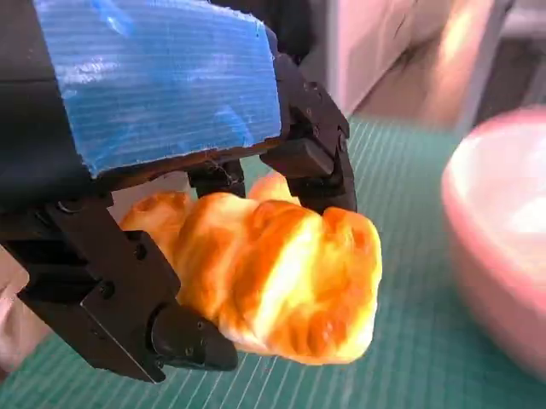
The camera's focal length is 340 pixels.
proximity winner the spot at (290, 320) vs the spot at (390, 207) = spot at (290, 320)
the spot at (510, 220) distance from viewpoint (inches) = 9.8
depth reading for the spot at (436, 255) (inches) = 10.6
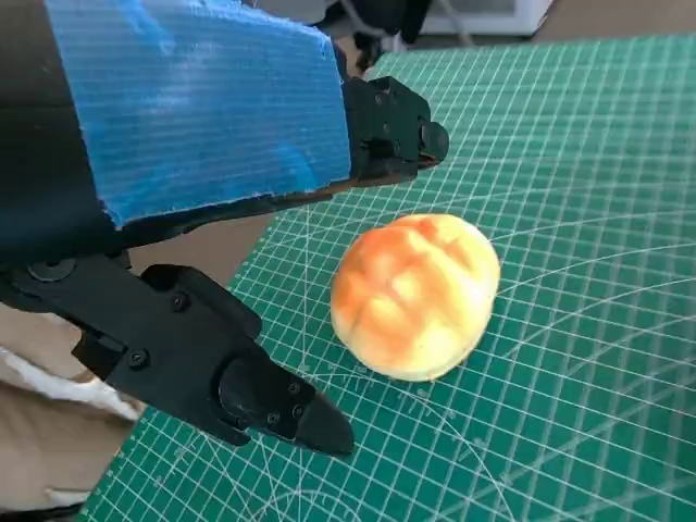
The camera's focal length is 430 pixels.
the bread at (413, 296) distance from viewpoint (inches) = 6.6
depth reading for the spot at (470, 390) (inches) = 7.2
